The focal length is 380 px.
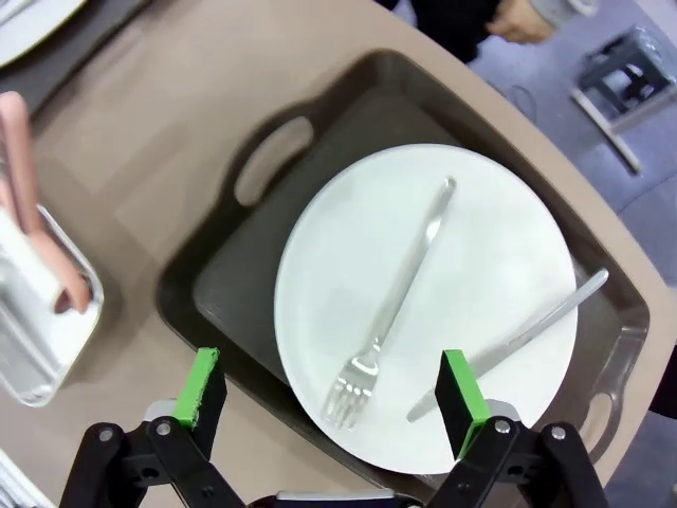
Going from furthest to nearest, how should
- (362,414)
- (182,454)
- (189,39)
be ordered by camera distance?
(189,39), (362,414), (182,454)

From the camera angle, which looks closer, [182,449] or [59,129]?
[182,449]

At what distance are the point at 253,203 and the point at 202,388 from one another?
195mm

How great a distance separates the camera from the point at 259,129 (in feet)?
0.853

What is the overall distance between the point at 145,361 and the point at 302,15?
34.5 cm

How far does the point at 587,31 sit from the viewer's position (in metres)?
1.379

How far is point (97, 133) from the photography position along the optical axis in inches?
11.14

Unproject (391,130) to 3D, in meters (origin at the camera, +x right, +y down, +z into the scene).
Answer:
(0.045, -0.112, 0.316)

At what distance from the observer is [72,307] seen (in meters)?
0.263

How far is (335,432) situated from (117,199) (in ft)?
0.829

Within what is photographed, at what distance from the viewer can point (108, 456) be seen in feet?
0.261

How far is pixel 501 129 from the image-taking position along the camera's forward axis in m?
0.335

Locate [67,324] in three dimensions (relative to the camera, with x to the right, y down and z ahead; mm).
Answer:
(-228, 53, 261)

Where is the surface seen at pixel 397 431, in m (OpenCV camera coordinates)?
(0.044, 0.129, 0.270)

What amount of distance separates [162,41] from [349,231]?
261 mm

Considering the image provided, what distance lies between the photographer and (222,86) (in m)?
0.303

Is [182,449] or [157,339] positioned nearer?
[182,449]

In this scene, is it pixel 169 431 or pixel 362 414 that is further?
pixel 362 414

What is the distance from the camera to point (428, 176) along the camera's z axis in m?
0.297

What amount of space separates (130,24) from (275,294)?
316 mm

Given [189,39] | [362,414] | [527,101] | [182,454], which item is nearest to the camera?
[182,454]

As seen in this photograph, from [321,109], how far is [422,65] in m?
0.124

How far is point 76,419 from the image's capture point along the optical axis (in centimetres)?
25.2
